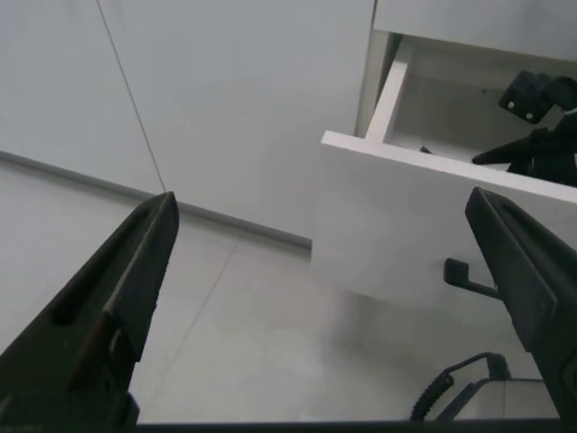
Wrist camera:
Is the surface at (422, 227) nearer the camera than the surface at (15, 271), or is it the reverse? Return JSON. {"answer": "surface at (422, 227)"}
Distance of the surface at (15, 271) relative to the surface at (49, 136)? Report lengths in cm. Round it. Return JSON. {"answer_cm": 31}
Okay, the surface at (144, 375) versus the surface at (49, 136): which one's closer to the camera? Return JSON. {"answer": "surface at (144, 375)"}
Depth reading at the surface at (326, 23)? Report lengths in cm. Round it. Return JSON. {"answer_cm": 48}
